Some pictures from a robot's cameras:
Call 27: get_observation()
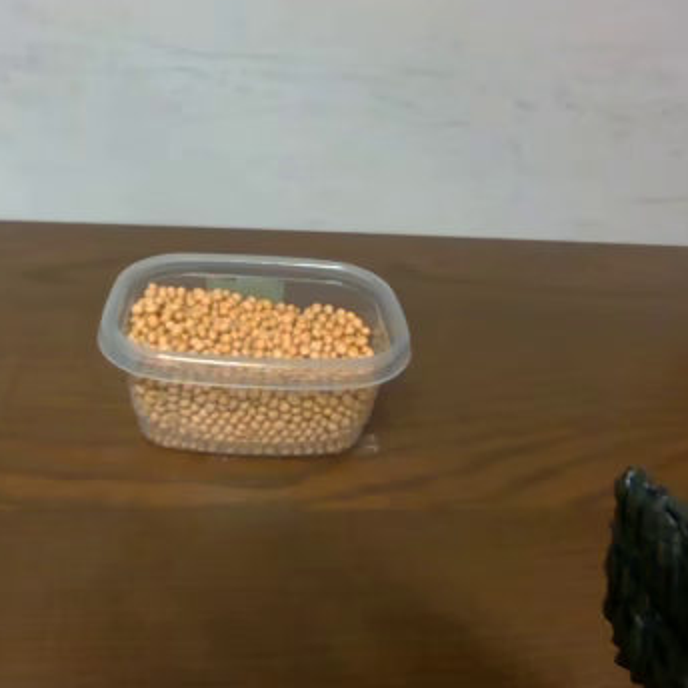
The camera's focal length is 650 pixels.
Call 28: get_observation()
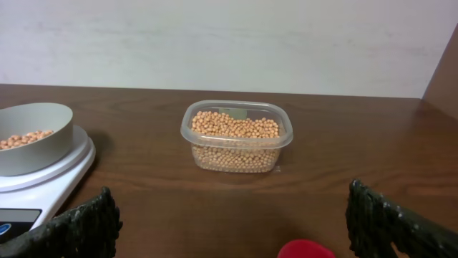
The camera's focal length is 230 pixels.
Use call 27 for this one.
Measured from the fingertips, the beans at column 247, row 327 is 27 centimetres away.
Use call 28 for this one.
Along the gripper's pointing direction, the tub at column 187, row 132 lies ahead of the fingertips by 21 centimetres.
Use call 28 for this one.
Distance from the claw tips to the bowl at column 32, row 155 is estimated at 28 centimetres.
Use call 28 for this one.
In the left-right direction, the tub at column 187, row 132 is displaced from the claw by 5 centimetres left.
